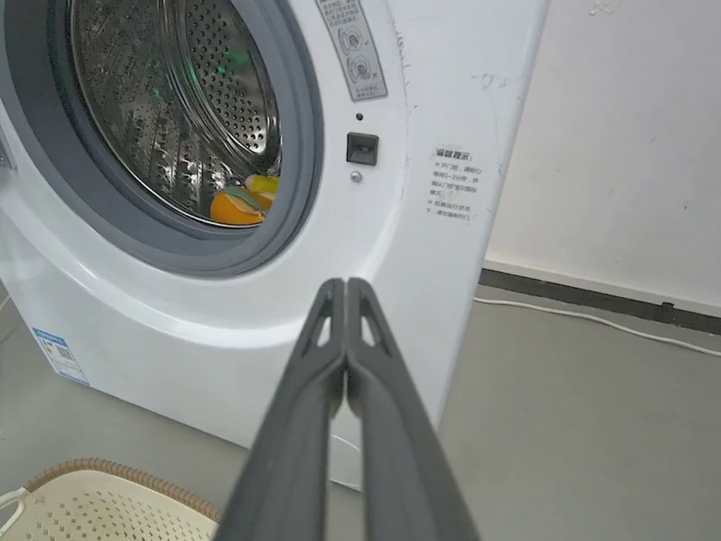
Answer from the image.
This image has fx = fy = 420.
How far is pixel (142, 234) from pixel (691, 119)?
A. 153.0 centimetres
B. 80.5 centimetres
B. 80.5 centimetres
Which is at less depth: pixel (509, 454) or pixel (311, 166)?
A. pixel (509, 454)
B. pixel (311, 166)
B. pixel (311, 166)
Let me check the distance from pixel (511, 265) to pixel (346, 171).
A. 130.6 centimetres
B. 67.2 centimetres
B. 67.2 centimetres
Find the depth of pixel (346, 171).
A. 123.7 centimetres
B. 62.3 centimetres
C. 31.4 centimetres
C. 31.4 centimetres
What distance is pixel (142, 234) from the camera at?
A. 45.0 centimetres
B. 29.8 centimetres
C. 19.8 centimetres
D. 13.1 centimetres
A. 45.0 centimetres
What's the camera-distance offset of pixel (511, 265) beyond pixel (409, 300)?
A. 34.7 centimetres
B. 21.4 centimetres
C. 56.2 centimetres
D. 90.9 centimetres
C. 56.2 centimetres
Give me the direct distance from pixel (311, 166) to pixel (409, 300).
A. 13.0 centimetres
B. 20.5 centimetres
A. 13.0 centimetres
does pixel (691, 119) exceed 40 centimetres in distance from the camera
A. No
B. Yes
B. Yes
